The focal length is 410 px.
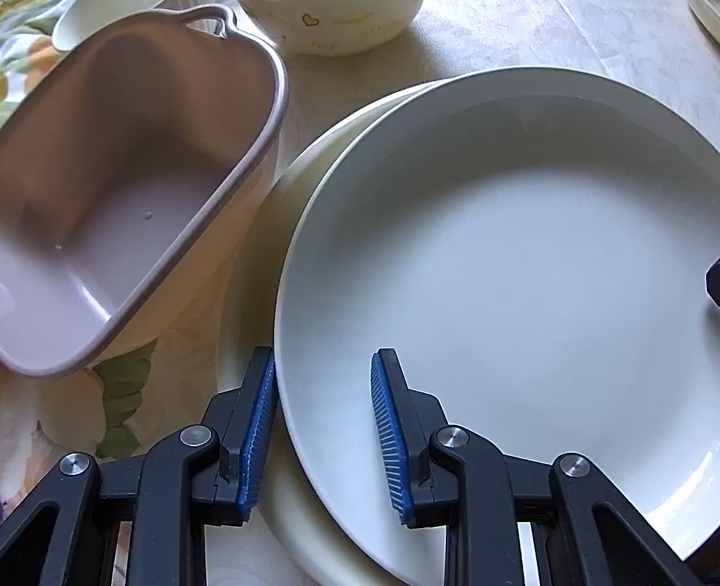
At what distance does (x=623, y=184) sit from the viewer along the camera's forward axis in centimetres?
13.1

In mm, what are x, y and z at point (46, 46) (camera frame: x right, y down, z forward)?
(-575, -445, 481)

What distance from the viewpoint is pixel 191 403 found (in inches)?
5.82

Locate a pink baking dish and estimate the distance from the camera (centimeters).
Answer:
(115,202), 18.1 centimeters

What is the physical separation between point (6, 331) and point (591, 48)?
0.320m

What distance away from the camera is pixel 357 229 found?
5.15 inches

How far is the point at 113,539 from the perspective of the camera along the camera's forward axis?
0.203ft

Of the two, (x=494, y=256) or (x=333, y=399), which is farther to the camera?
(x=494, y=256)

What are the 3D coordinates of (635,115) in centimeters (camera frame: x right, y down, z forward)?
(10.8, -6.5, 12.1)

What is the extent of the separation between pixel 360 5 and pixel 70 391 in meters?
0.221

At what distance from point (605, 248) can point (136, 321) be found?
0.514 feet

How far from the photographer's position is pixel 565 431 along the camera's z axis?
0.118 metres

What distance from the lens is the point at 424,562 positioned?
0.308 ft

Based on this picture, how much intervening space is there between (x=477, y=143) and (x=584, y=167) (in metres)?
0.045

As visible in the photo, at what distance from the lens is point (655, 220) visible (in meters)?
0.126

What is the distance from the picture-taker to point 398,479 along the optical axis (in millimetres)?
79

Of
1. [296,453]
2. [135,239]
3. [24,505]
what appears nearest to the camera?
[24,505]

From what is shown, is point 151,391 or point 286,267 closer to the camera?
point 286,267

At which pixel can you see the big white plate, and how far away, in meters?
(528,301), 0.131 meters
